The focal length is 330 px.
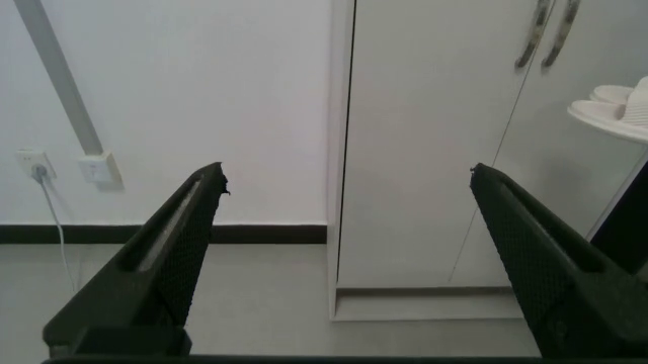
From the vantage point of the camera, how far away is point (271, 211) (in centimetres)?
88.5

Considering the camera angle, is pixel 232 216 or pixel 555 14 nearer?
pixel 555 14

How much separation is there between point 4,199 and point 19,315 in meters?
0.299

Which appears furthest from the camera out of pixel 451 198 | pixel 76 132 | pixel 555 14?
pixel 76 132

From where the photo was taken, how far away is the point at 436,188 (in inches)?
21.48

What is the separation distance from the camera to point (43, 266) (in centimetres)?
85.9

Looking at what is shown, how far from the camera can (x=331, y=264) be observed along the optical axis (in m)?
0.692

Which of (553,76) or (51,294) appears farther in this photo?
(51,294)

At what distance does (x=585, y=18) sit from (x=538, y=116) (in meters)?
0.130

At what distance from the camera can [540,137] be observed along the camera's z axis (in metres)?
0.494

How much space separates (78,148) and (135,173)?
0.430 feet

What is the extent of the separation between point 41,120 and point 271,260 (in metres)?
0.625

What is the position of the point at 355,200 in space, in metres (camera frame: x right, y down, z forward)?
(0.057, 0.024, 0.547)

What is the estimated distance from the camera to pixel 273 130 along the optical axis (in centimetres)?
75.8

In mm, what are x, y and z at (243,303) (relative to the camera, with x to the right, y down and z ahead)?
(-191, 288, 798)

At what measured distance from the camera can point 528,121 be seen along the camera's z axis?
47.8 cm

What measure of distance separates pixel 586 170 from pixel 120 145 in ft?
3.074

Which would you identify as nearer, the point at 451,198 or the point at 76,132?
the point at 451,198

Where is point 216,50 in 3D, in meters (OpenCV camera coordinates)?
(-0.214, -0.276, 0.661)

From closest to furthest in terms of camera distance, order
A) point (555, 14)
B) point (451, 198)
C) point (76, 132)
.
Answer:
point (555, 14) < point (451, 198) < point (76, 132)

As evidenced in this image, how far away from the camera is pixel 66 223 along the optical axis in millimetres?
881

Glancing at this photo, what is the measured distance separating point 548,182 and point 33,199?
3.798ft

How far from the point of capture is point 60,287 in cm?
81.8
